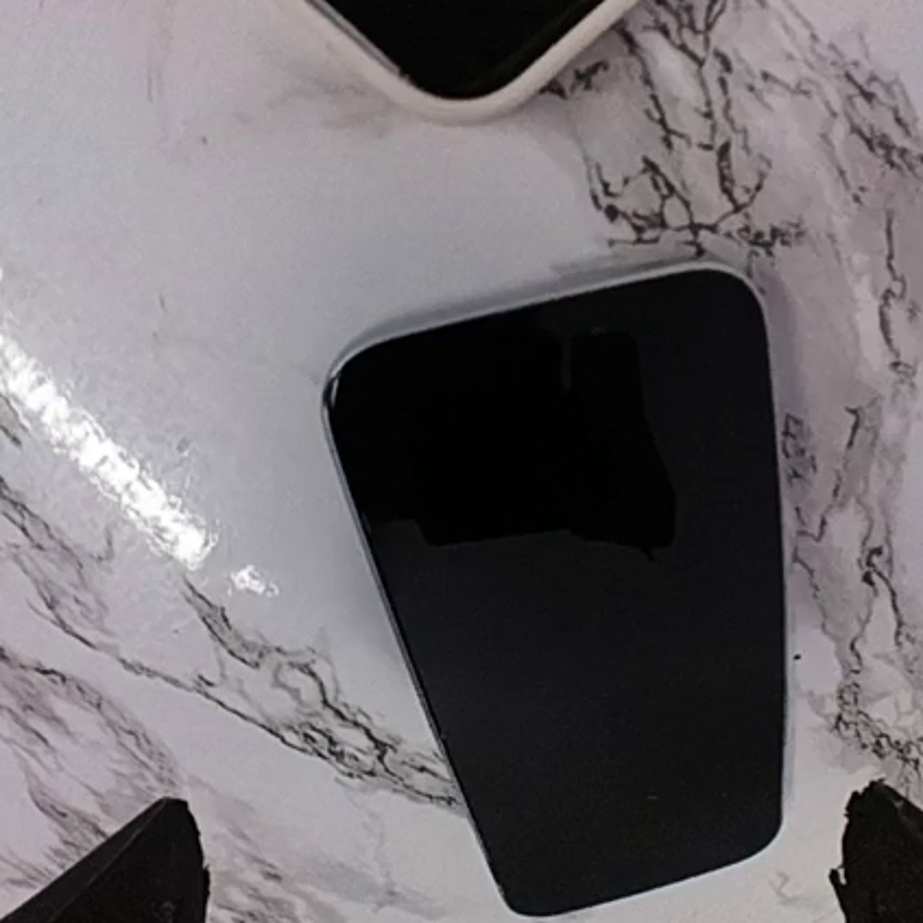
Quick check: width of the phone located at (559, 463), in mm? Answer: 70 mm wide.
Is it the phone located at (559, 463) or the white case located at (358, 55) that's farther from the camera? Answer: That would be the phone.
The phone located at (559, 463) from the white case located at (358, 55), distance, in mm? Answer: It comes to 68 mm.
